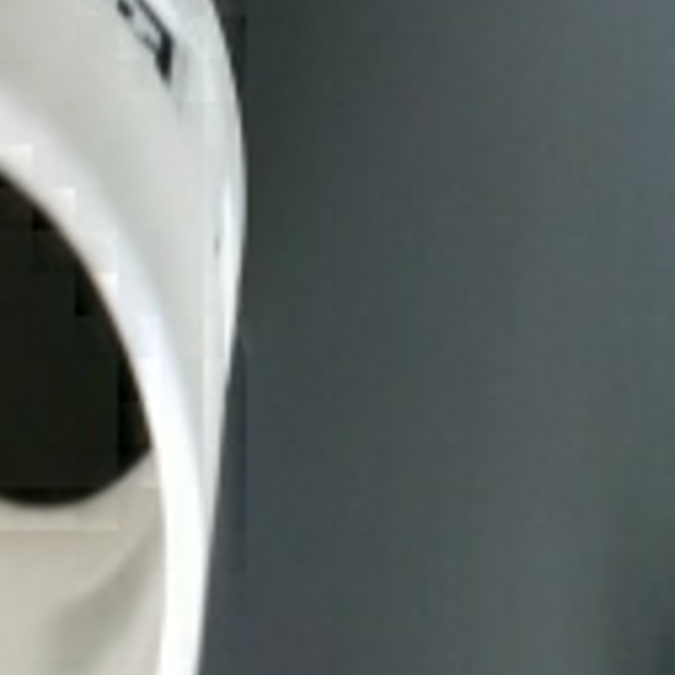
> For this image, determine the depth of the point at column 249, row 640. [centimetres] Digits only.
20.6
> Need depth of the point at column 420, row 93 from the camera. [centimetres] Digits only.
19.3
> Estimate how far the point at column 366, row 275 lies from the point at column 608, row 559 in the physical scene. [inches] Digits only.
3.0
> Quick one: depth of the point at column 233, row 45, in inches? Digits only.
7.2
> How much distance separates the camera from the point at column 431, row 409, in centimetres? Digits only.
20.6
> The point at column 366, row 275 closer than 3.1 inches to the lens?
no
